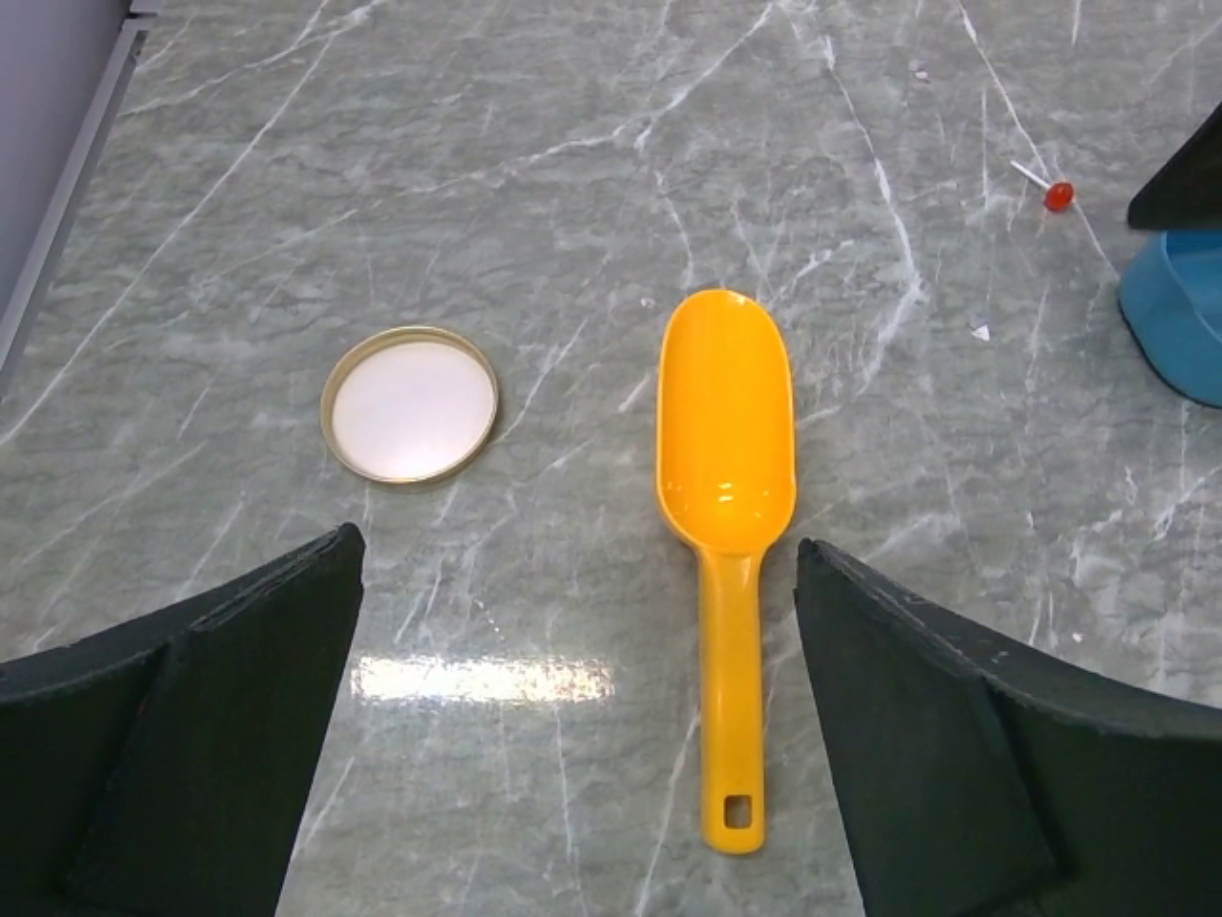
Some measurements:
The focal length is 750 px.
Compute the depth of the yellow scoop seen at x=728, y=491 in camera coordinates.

around 323 mm

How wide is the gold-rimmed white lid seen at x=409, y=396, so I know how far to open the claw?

around 86 mm

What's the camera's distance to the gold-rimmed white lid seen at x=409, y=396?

around 371 mm

